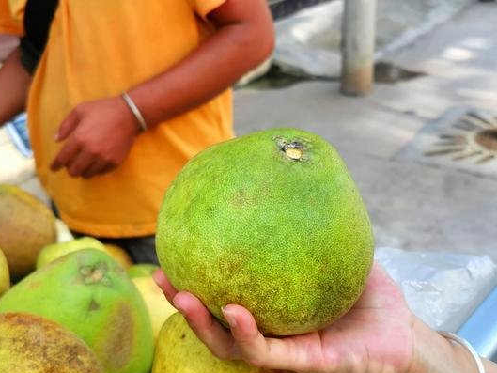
The breadth of the green pomelo near x=269, y=230 is about 16.6 centimetres.
Taking depth into account, the bracelet near x=134, y=111 and the green pomelo near x=269, y=230 are 45.2 centimetres apart.
The range from the camera to the bracelet near x=134, y=111 is 119.2 centimetres.
The camera sees the green pomelo near x=269, y=230 at a depth of 78.4 centimetres.
In the real world, the longest dimension of the bracelet near x=134, y=111 is about 5.2 centimetres.
